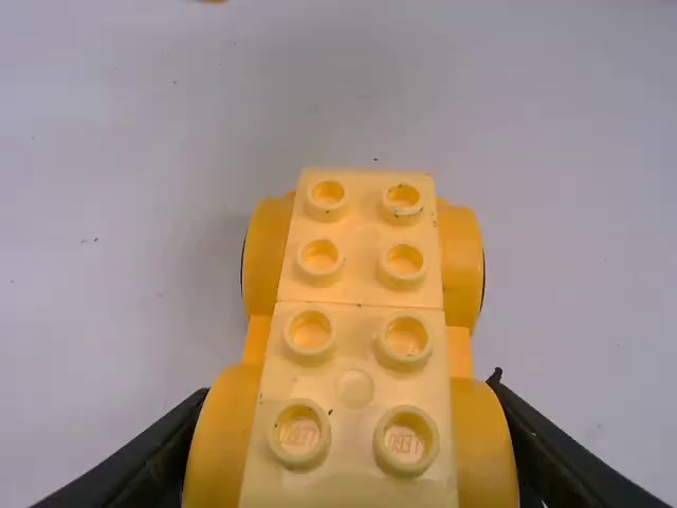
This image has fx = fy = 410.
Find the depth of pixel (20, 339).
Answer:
Approx. 11.5 centimetres.
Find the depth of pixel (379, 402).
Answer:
Approx. 6.7 centimetres.
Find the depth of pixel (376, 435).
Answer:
Approx. 6.3 centimetres.
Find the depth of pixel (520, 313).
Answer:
Approx. 12.2 centimetres.
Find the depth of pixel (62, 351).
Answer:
Approx. 11.4 centimetres.
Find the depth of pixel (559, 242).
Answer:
Approx. 13.8 centimetres.
